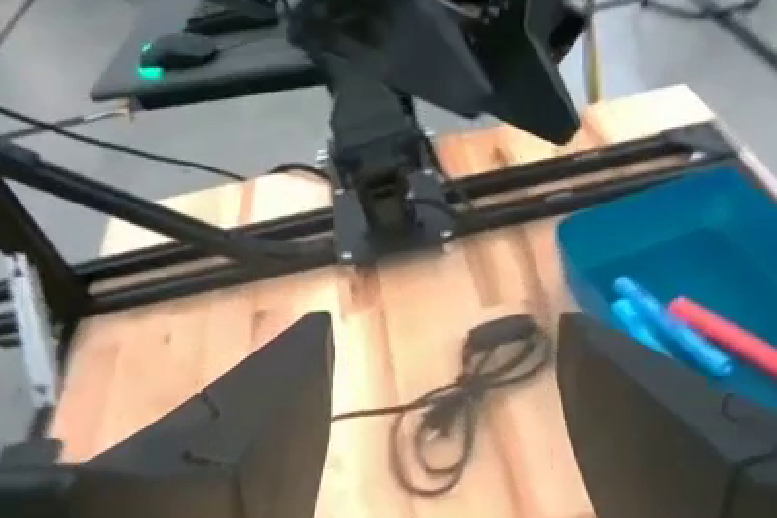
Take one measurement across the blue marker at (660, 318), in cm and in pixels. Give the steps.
Real span ≈ 11.8 cm
Endpoints: (616, 282), (728, 373)
Span in pixels = √((728 - 616)² + (373 - 282)²) = 144 px
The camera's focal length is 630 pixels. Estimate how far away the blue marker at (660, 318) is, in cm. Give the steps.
Depth = focal length × real span / span in pixels = 630 × 11.8 / 144 = 51.6 cm
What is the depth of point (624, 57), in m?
2.517
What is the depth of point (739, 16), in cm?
257.0
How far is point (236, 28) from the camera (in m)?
0.982
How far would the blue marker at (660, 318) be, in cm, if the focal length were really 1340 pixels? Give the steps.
Depth = focal length × real span / span in pixels = 1340 × 11.8 / 144 = 109.8 cm
